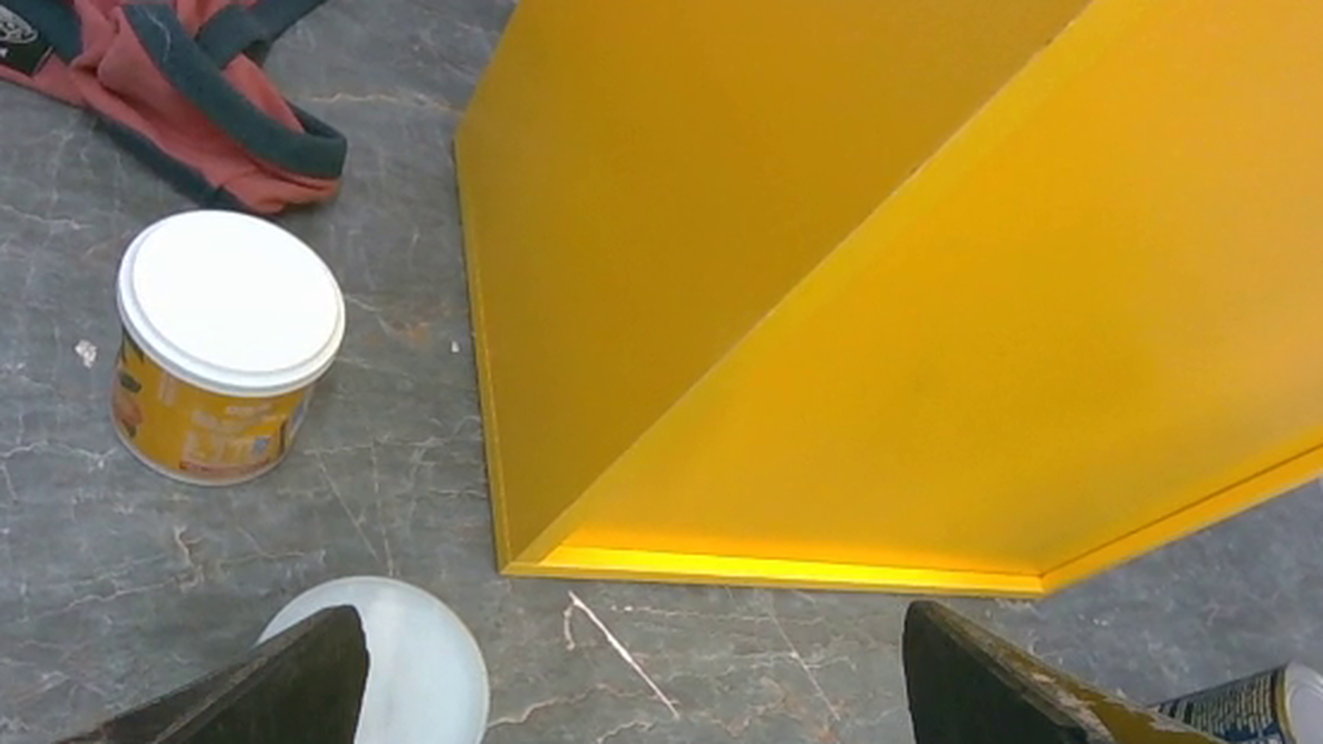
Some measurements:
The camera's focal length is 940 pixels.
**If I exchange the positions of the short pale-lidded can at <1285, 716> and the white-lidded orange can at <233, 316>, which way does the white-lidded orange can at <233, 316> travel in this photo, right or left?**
right

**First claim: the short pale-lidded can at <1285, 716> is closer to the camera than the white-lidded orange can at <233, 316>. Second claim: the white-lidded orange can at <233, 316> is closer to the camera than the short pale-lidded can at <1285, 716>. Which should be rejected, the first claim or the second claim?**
the first claim

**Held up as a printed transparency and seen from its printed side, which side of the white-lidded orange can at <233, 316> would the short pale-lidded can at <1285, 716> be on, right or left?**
right

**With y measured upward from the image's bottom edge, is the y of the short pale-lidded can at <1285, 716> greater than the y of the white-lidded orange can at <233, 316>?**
no

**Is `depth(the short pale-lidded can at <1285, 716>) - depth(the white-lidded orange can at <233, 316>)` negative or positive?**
positive

